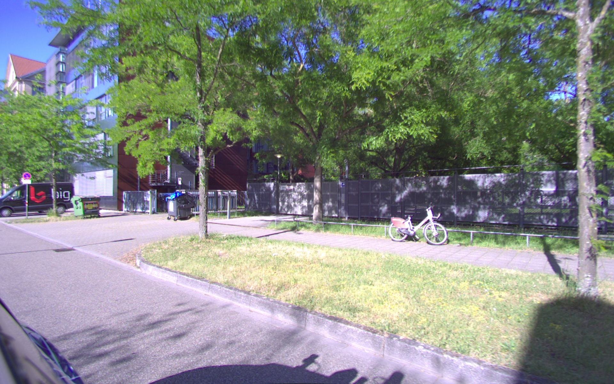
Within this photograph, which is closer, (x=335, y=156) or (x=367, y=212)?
(x=335, y=156)

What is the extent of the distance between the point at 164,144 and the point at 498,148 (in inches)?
595

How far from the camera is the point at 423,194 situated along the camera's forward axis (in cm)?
1540

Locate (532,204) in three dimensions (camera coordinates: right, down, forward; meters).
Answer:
(9.16, 0.53, 12.66)

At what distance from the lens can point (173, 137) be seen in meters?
15.7

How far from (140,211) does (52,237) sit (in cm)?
1164

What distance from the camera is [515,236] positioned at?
9.05 meters

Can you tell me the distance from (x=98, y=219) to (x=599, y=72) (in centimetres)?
2275

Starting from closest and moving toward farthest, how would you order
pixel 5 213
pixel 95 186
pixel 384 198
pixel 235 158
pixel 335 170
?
pixel 384 198 → pixel 5 213 → pixel 95 186 → pixel 235 158 → pixel 335 170

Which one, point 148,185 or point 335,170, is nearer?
point 148,185

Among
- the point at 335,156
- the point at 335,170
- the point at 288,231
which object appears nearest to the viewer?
the point at 335,156

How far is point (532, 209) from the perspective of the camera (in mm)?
12675

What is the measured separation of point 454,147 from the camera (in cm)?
1519

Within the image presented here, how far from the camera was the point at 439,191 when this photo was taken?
14942 mm

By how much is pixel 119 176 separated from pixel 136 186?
1553 millimetres

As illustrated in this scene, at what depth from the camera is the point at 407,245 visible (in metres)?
8.77

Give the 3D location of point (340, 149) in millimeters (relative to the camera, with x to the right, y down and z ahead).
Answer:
(1287, -1360, 10691)

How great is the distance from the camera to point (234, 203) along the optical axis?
2341cm

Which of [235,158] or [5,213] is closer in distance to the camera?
[5,213]

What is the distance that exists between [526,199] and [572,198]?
1384mm

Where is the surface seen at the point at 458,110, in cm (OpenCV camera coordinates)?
(419, -209, 855)

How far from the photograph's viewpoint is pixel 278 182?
77.4 feet

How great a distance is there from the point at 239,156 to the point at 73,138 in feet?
53.6
